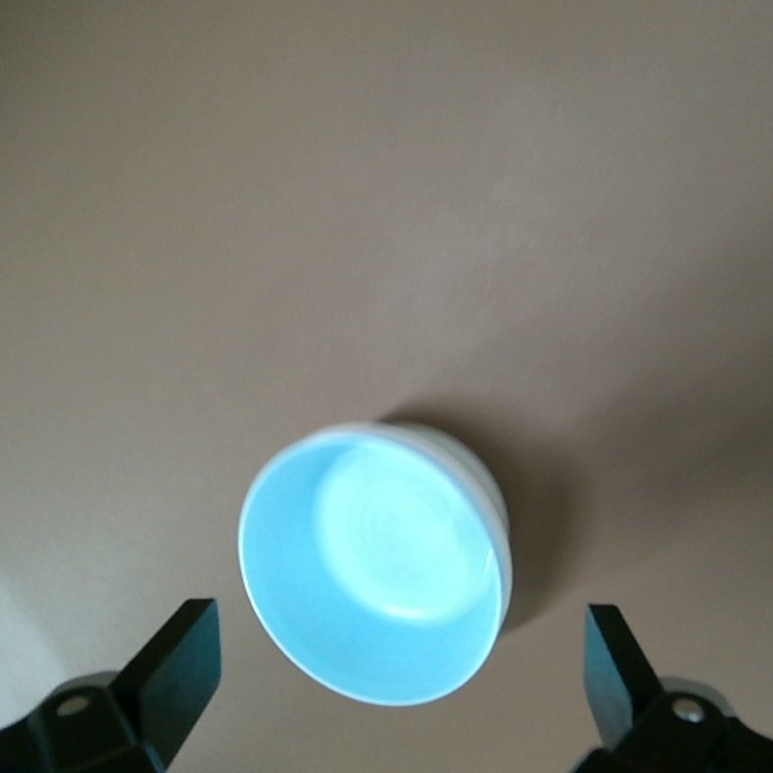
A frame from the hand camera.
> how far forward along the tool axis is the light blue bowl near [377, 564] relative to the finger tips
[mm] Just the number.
140
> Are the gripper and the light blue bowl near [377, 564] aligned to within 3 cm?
no
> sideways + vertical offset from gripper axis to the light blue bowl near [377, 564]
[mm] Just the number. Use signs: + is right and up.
(-23, -43)
